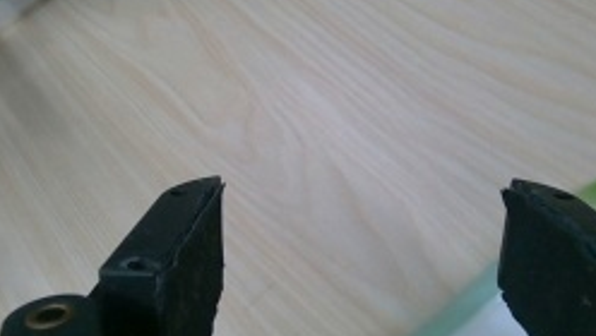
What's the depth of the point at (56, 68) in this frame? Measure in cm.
30.8 cm
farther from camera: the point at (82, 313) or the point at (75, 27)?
the point at (75, 27)
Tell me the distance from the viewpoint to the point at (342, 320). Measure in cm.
20.9 cm
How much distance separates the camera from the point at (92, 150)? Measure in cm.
27.4 cm
